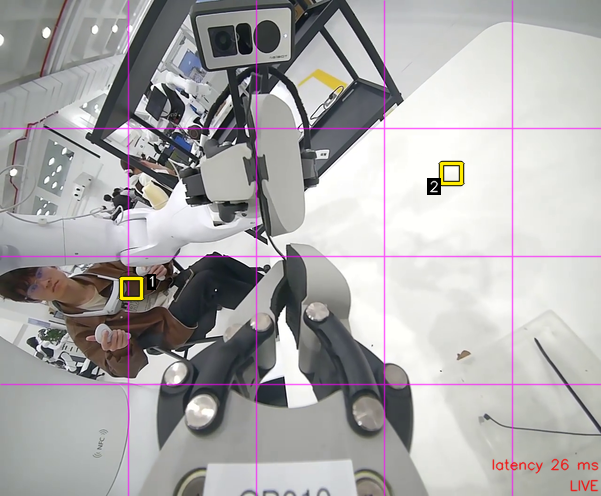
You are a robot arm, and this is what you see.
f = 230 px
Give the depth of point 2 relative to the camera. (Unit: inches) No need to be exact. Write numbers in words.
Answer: Twelve inches.
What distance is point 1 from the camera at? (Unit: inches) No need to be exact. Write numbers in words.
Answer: Thirty-six inches.
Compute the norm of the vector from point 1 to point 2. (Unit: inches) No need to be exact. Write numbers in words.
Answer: Forty-three inches.
